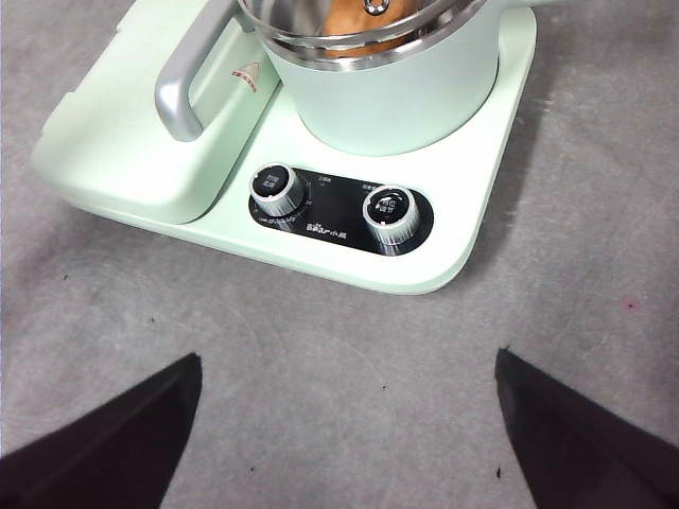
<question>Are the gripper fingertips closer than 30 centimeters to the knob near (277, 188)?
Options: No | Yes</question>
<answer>Yes</answer>
